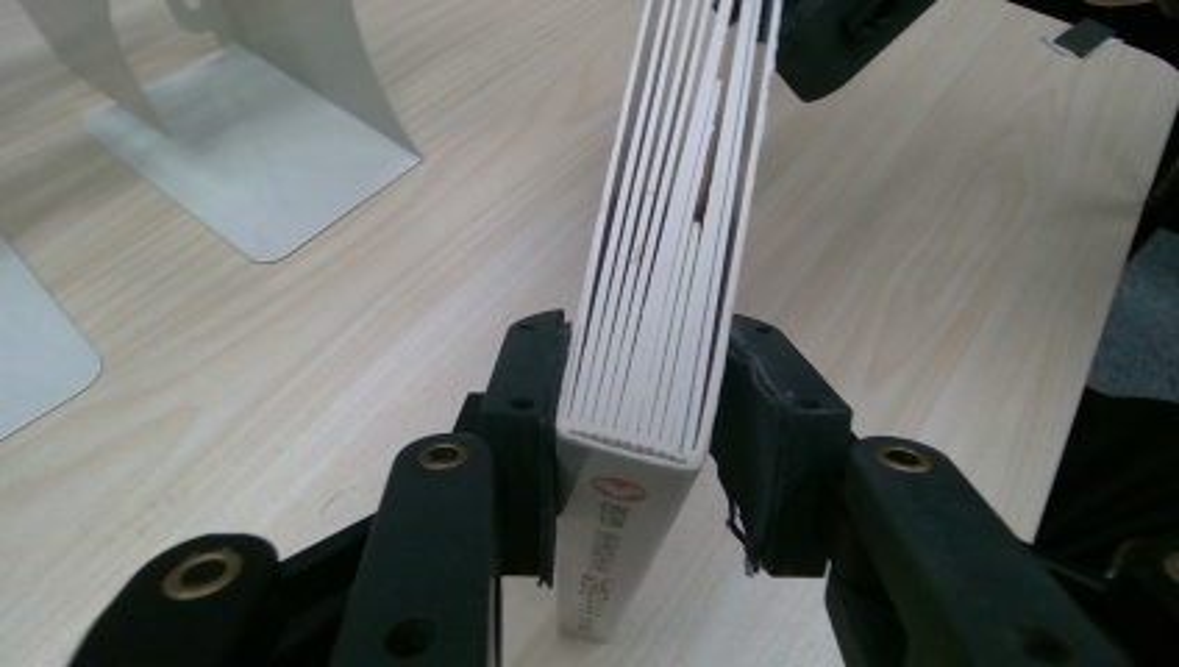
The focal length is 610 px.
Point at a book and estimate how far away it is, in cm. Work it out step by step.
Position in the image: (643, 368)
Edges: (583, 301), (728, 327)
Size in pixels = sqrt((728 - 583)^2 + (327 - 301)^2) = 147 px
Physical size: about 2.0 cm
Distance from the camera = focal length * physical size / size in pixels = 610 * 2.0 / 147 = 8.3 cm
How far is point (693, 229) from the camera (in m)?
0.085
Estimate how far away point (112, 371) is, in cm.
20.6
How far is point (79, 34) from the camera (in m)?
0.223
